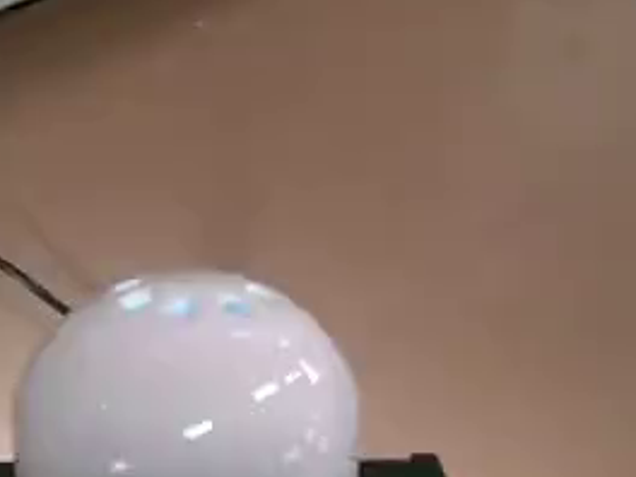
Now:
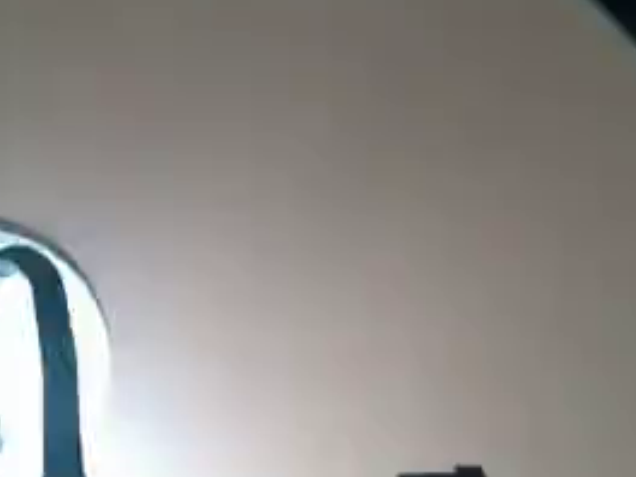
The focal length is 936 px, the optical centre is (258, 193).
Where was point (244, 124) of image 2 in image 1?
[491, 474]
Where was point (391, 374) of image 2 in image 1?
out of view
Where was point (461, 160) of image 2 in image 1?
out of view
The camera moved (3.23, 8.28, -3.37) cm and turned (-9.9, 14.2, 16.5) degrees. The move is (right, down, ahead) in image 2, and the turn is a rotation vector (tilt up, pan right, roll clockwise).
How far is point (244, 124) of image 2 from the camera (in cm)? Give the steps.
In image 1: (491, 474)
Lens distortion: small
Corrected for the turn = (491, 474) rotated by (9.9, -14.2, -16.5) degrees = (296, 260)
Disparity in y = 260 - 124 = 136 px
Pixels from centre = 260 - 193 = 67 px
Depth = (focal length * move down - pixels from centre * move ahead) / disparity = (936 * 8.28 - 67 * (-3.37)) / 136 = (7750.08 - (-225.79)) / 136 = 7975.87 / 136 = 58.6 cm
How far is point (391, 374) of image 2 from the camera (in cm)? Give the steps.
In image 1: out of view, so can't triangulate
Estimated depth ≈ 57.9 cm
